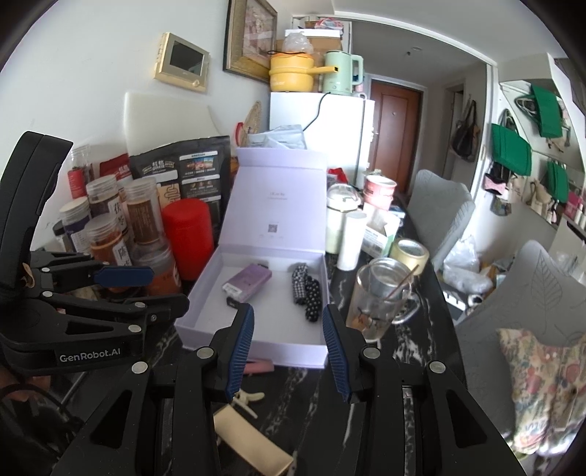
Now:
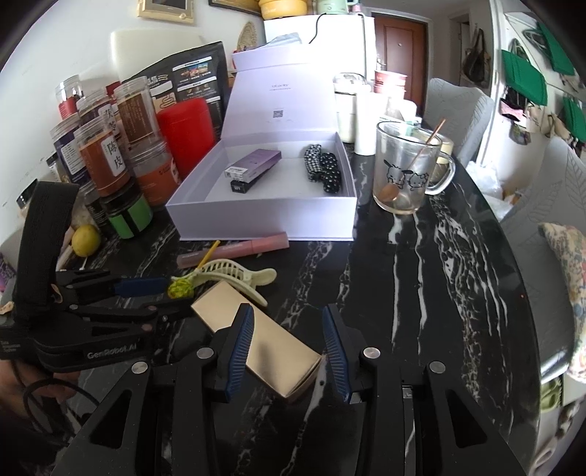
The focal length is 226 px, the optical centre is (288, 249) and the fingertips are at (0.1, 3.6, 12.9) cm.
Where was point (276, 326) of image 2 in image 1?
[260, 434]
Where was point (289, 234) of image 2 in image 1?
[274, 361]
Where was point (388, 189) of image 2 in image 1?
[359, 322]
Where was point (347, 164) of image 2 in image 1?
[327, 295]
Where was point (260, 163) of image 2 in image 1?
[253, 286]
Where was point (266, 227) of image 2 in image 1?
[256, 355]
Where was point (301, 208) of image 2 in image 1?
[284, 342]
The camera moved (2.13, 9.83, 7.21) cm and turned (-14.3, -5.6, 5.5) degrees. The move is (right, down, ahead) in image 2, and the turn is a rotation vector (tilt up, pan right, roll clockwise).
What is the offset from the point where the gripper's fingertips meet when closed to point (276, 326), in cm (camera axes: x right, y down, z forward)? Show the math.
In image 1: (260, 434)
Lens distortion: too large to triangulate
Estimated depth ≈ 14.2 cm
Right of the camera ≈ -0.8 cm
Down from the camera ≈ 5.0 cm
Offset = (right, down, depth) − fingertips = (-0.8, 5.0, 14.2) − (0.1, 3.6, 12.9) = (-0.9, 1.4, 1.3) cm
Would closing now pinch that exact spot? maybe
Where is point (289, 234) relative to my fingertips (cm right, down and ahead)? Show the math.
In image 1: (274, 361)
Lens distortion: too large to triangulate
Estimated depth ≈ 25.5 cm
Right of the camera = (x − centre x) × depth / focal length = (289 − 288) × 25.5 / 226 = 0.1 cm
Down from the camera = (y − centre y) × depth / focal length = (234 − 249) × 25.5 / 226 = -1.7 cm
Offset = (right, down, depth) − fingertips = (0.1, -1.7, 25.5) − (0.1, 3.6, 12.9) = (0.0, -5.3, 12.6) cm
Would closing now pinch that exact spot? no
